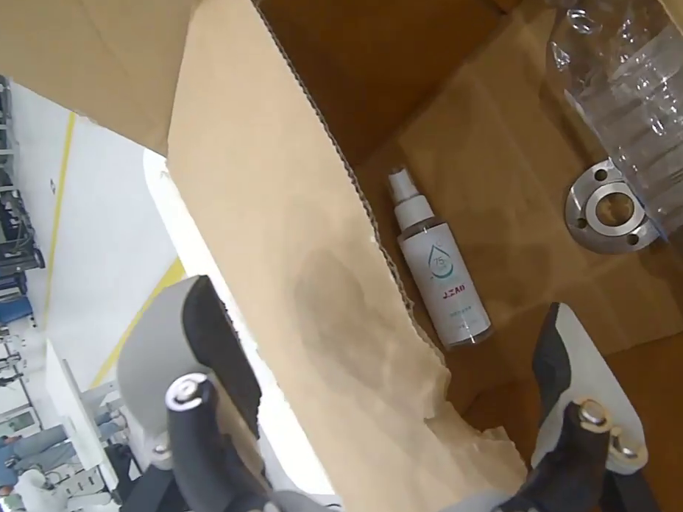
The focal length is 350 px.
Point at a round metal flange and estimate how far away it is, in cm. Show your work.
Position in the image: (609, 212)
Edges: (577, 179), (629, 252)
Size in pixels = √((629 - 577)² + (252 - 179)²) = 90 px
Actual size ≈ 5.5 cm
Distance from the camera = focal length · actual size / size in pixels = 350 · 5.5 / 90 = 21.4 cm
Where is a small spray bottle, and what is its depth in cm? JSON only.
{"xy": [442, 271], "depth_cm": 25.8}
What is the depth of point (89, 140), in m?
2.17
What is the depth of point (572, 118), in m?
0.21
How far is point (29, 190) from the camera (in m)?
3.18
